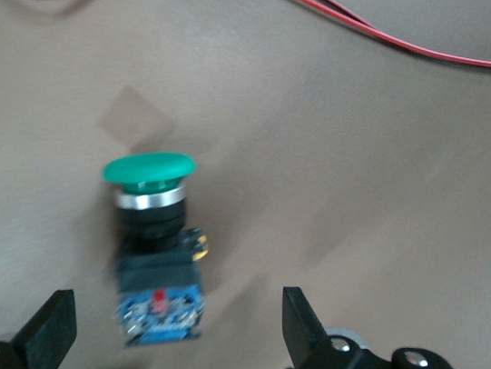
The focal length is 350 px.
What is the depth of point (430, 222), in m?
0.181
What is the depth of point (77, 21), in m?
0.156
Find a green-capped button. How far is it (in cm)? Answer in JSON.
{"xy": [147, 173], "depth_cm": 13.8}
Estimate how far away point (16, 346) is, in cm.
11.2
